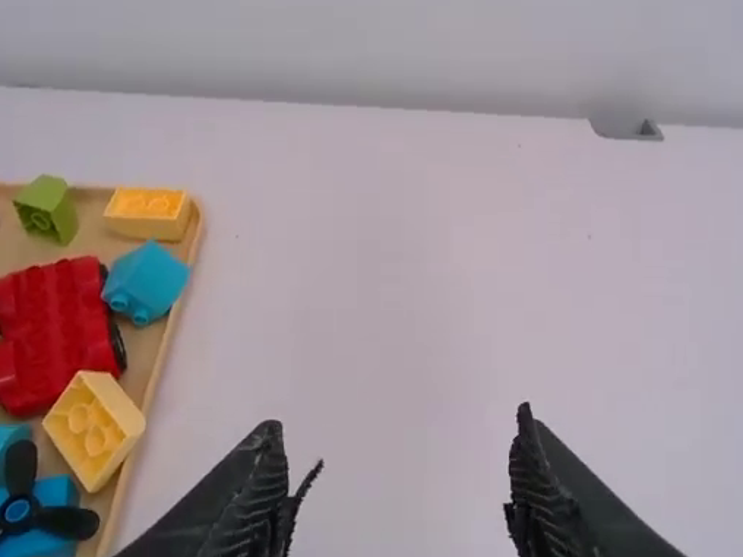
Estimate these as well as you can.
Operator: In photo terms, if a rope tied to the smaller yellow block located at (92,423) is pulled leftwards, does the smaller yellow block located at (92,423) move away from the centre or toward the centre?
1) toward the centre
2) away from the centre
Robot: 2
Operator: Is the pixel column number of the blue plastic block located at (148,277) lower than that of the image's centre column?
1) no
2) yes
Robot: 2
